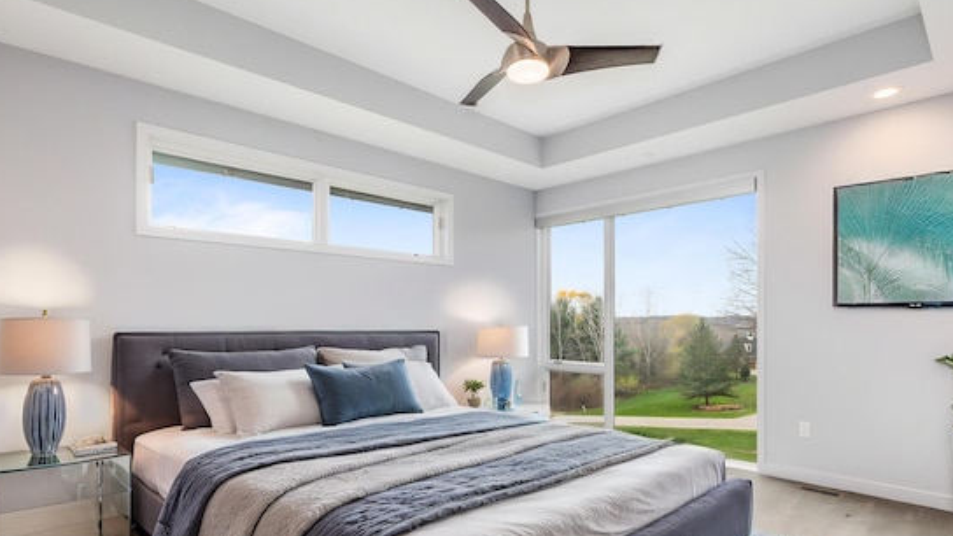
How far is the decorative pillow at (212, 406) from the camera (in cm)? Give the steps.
Endpoints: (202, 379), (225, 434)
True size ≈ 31.9 cm
Apparent size = √((225 − 202)² + (434 − 379)²) = 60 px
Focal length ≈ 550 px
Depth = focal length × true size ÷ apparent size = 550 × 31.9 ÷ 60 = 292.4 cm
